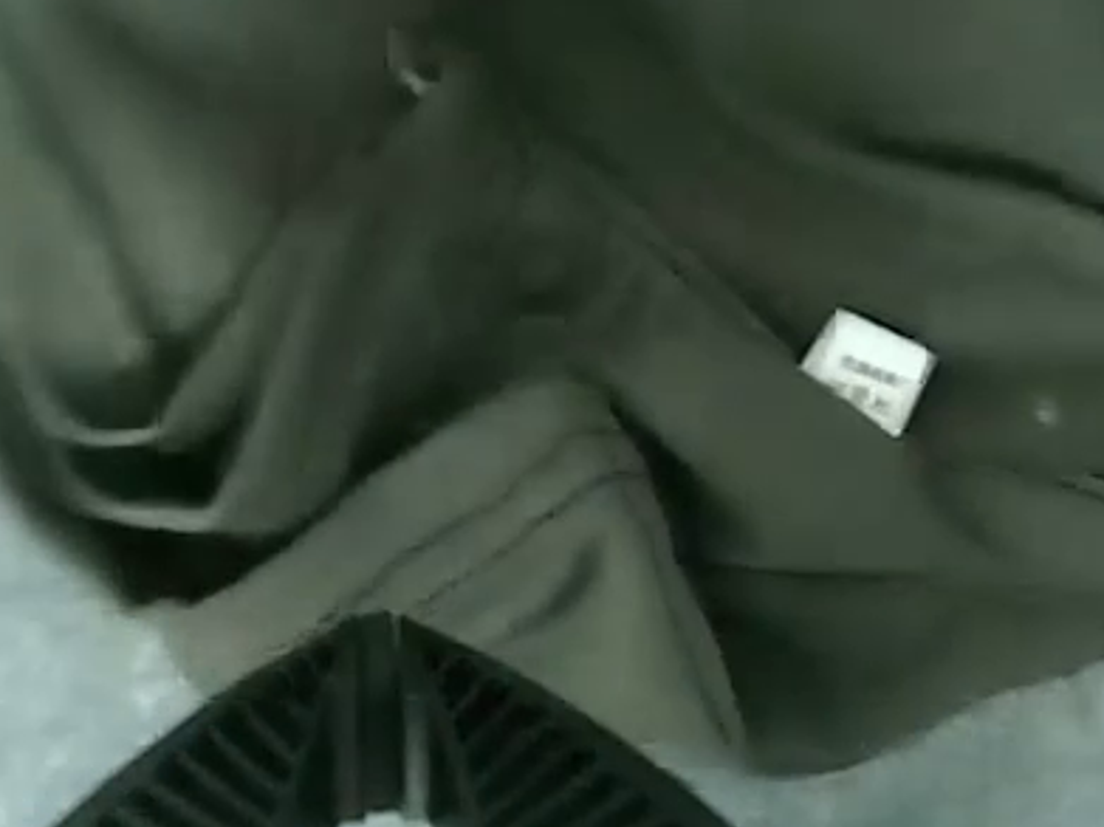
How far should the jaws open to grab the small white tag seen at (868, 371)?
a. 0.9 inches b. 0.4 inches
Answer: b
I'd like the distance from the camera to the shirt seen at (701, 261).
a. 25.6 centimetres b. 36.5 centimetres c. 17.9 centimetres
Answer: c
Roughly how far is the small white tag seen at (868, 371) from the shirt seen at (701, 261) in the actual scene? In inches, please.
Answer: 1.1 inches
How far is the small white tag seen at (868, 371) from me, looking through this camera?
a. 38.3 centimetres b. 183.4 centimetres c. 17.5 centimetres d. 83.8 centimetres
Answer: c
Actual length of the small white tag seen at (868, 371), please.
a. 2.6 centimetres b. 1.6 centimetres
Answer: b
